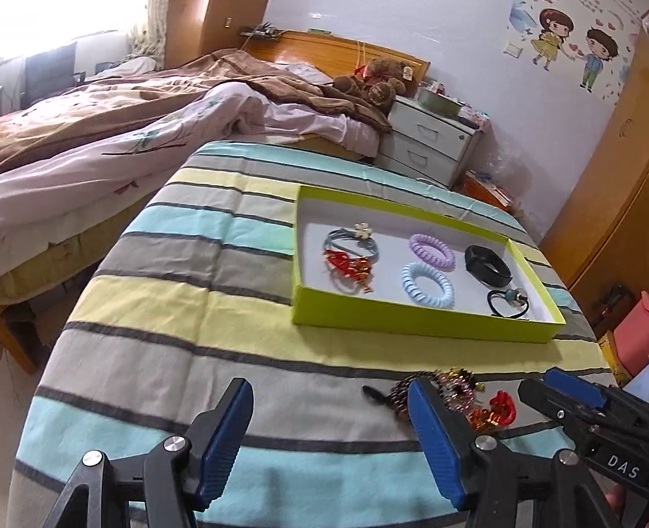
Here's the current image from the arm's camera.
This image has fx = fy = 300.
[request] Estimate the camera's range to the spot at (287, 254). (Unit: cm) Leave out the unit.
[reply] 25.6
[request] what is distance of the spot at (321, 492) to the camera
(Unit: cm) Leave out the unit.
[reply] 11.9
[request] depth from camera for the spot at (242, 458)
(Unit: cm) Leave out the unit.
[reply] 12.5
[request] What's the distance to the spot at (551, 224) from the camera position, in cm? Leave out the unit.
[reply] 140.0
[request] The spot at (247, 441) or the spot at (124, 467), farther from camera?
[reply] spot at (247, 441)
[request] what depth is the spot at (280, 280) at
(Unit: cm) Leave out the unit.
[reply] 23.0
